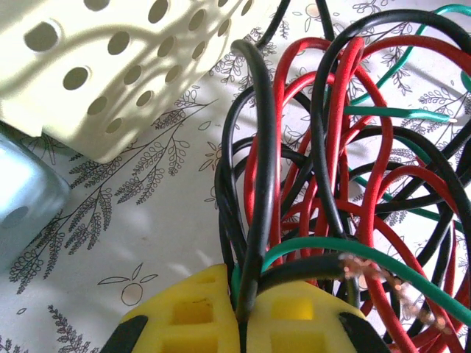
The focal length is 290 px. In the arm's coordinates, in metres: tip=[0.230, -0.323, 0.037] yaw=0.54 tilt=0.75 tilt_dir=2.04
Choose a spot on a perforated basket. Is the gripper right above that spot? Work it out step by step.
Perforated basket: at (92, 69)
Spot straight below the gripper: (239, 279)
Offset right in the picture ≈ -0.042 m
Offset up in the picture ≈ 0.056 m
Picture right, in the arm's axes = (cos(yaw), sin(yaw)) = (cos(0.54), sin(0.54)) = (0.858, 0.514)
Picture up, in the arm's axes = (-sin(yaw), cos(yaw)) = (-0.514, 0.858)
Move = offset right × picture right + offset up × picture up = -0.042 × (0.858, 0.514) + 0.056 × (-0.514, 0.858) = (-0.065, 0.026) m
Goal = tip + move = (0.230, -0.323) + (-0.065, 0.026) = (0.165, -0.297) m
Distance to move = √((-0.065)² + 0.026²) = 0.070 m
Lined up (within 0.02 m)? 0.070 ≥ 0.02, so no
